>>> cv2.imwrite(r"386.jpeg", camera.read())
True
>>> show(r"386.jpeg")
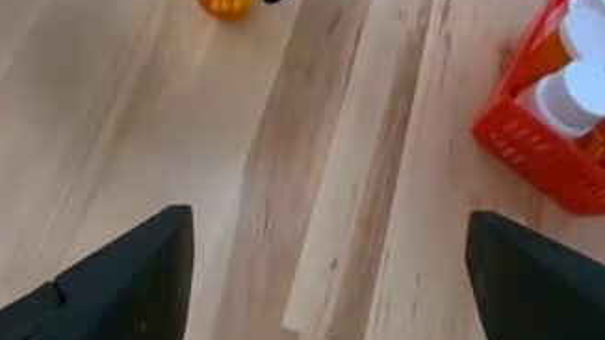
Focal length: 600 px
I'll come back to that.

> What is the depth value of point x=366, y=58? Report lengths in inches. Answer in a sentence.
That's 15.1 inches.
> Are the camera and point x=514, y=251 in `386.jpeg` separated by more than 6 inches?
no
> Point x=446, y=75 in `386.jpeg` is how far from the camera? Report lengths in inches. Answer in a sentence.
Point x=446, y=75 in `386.jpeg` sits about 15.7 inches away.
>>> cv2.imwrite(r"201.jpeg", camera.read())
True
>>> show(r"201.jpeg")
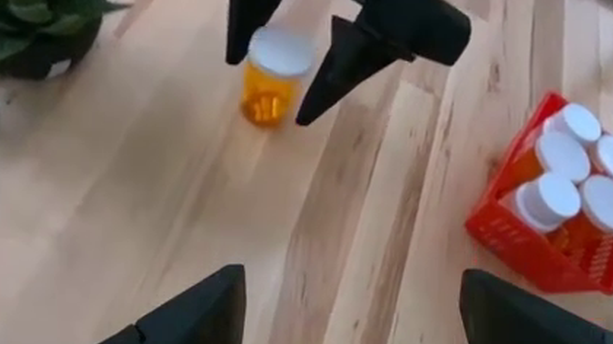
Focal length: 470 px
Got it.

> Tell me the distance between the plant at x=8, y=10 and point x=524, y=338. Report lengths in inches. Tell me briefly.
Somewhere around 11.7 inches.
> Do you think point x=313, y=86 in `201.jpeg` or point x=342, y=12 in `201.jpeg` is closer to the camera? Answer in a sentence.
It's point x=313, y=86 in `201.jpeg`.
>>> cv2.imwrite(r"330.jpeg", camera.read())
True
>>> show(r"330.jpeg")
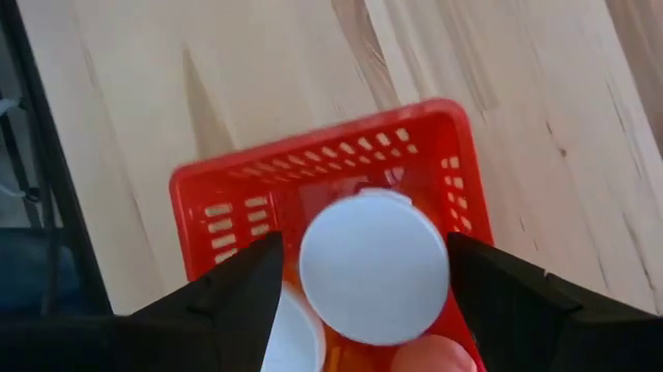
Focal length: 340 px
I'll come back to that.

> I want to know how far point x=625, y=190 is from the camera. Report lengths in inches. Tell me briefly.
Depth: 5.3 inches.
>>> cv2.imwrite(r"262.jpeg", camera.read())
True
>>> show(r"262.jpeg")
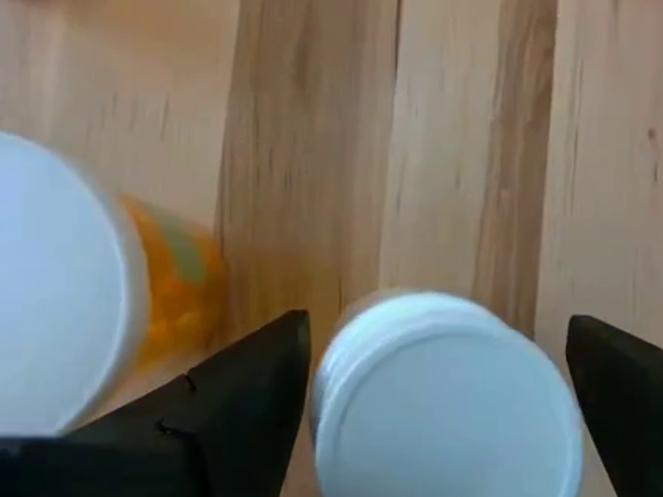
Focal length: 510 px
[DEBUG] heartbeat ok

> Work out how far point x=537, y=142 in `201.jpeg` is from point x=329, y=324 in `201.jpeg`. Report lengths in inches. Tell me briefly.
Around 8.3 inches, point to point.
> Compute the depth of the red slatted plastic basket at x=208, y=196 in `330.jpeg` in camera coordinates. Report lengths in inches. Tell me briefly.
Somewhere near 6.0 inches.
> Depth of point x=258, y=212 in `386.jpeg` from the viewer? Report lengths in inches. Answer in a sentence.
I'd say 12.6 inches.
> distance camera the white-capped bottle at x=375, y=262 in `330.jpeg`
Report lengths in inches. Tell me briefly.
3.7 inches, roughly.
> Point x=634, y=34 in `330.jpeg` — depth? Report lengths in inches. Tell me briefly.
Estimated at 5.1 inches.
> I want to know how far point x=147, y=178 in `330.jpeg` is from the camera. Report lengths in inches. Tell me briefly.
Maybe 8.3 inches.
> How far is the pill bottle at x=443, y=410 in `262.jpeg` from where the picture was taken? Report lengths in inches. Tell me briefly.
Close to 2.5 inches.
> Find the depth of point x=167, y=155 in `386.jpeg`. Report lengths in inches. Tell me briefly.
Depth: 12.4 inches.
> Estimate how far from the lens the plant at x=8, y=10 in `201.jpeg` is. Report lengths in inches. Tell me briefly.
10.5 inches or so.
